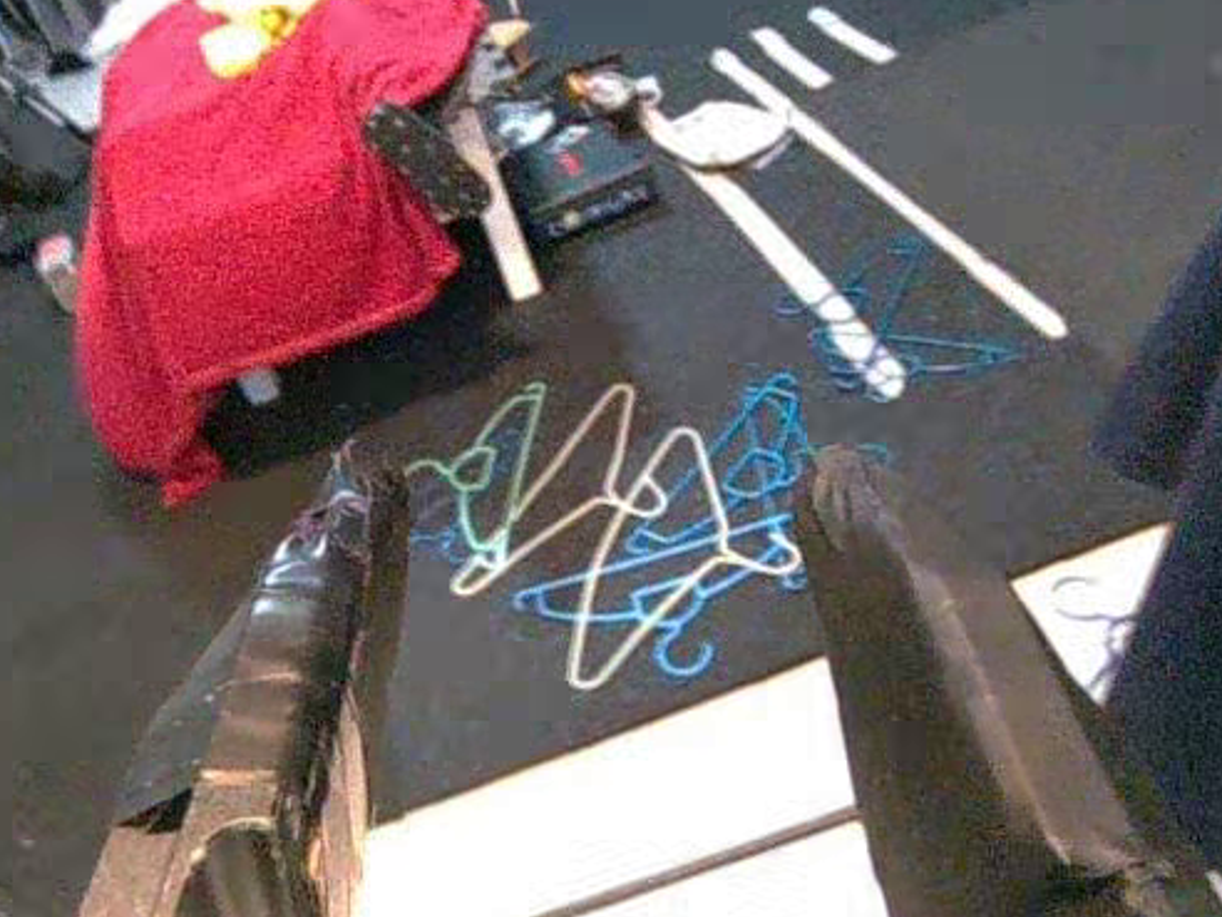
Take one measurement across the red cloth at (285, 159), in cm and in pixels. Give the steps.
Real span: about 68.5 cm
Edge pixels: (76, 334), (477, 1)
Apparent span = sqrt((477 - 76)^2 + (334 - 1)^2) = 521 px
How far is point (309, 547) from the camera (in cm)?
8.5
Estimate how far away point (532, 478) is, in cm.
123.5
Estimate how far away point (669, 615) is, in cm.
102.8
